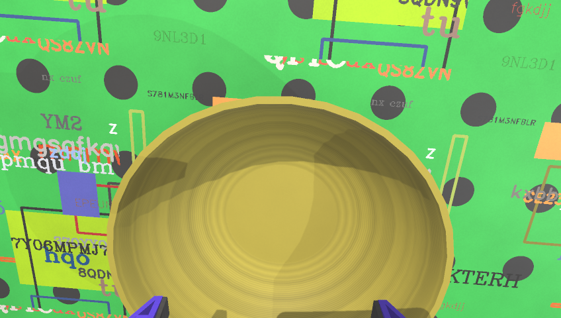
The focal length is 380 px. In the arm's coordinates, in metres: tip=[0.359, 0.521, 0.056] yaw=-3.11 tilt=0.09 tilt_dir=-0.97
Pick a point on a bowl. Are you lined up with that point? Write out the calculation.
Bowl: pixel (279, 217)
Going straight down, the gripper lands at: (280, 204)
Offset right in the image ≈ 0.000 m
Offset up in the image ≈ -0.009 m
Image right, in the arm's axes = (cos(yaw), sin(yaw)) = (cos(-3.11), sin(-3.11)) = (-1.000, -0.032)
Image up, in the arm's axes = (-sin(yaw), cos(yaw)) = (0.032, -1.000)
Move = offset right × image right + offset up × image up = 0.000 × (-1.000, -0.032) + (-0.009) × (0.032, -1.000) = (0.000, 0.009) m
Goal = tip + move = (0.359, 0.521) + (0.000, 0.009) = (0.359, 0.530) m
Distance to move = √(0.000² + 0.009²) = 0.009 m
Lined up (within 0.02 m)? 0.009 < 0.02, so yes
